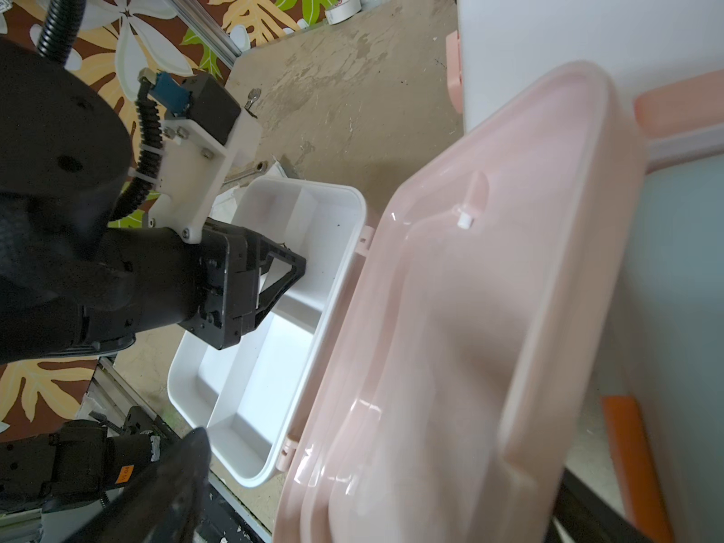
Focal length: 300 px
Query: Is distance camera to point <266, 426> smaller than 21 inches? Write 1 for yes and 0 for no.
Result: 1
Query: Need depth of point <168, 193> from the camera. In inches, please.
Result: 7.1 inches
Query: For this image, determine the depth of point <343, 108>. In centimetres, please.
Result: 47.5 centimetres
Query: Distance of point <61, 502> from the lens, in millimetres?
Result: 340 millimetres
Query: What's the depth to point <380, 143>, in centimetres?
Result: 41.4 centimetres
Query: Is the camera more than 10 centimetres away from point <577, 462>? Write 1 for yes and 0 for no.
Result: 1
